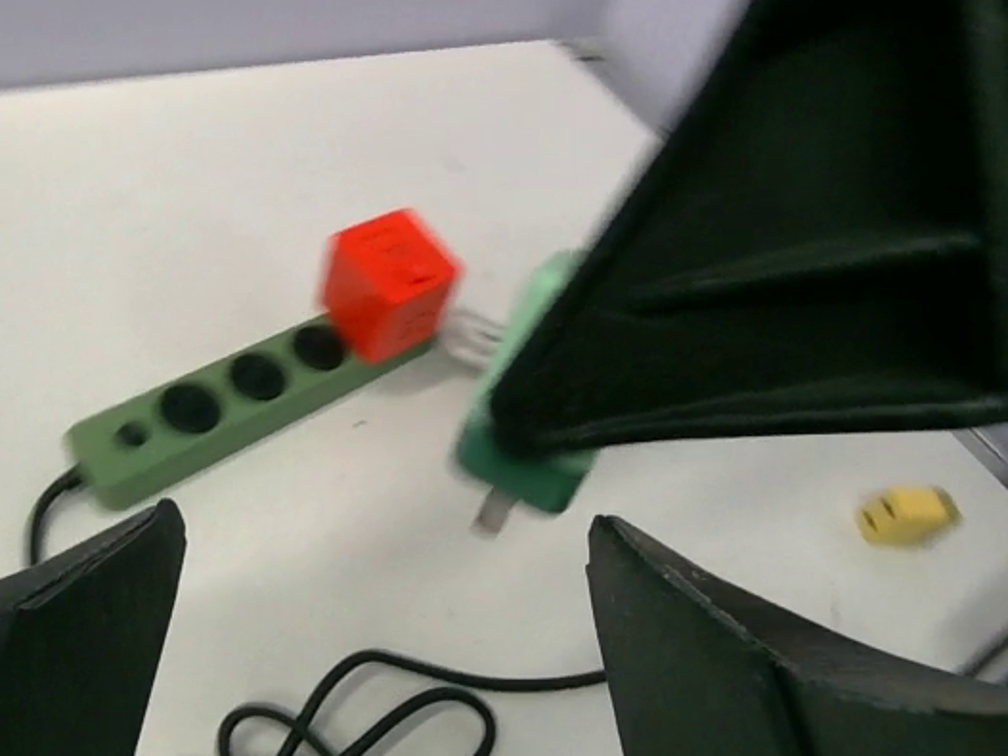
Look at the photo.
Q: If a plate must go to the right of both the green power strip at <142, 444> and the red cube-shaped socket block at <389, 280> in the image, which one must it go beside, the red cube-shaped socket block at <389, 280> or the green power strip?
A: The red cube-shaped socket block.
Q: A bar sliding in from the right side of the image would reach which one last, the green power strip or the red cube-shaped socket block at <389, 280>?
A: The green power strip.
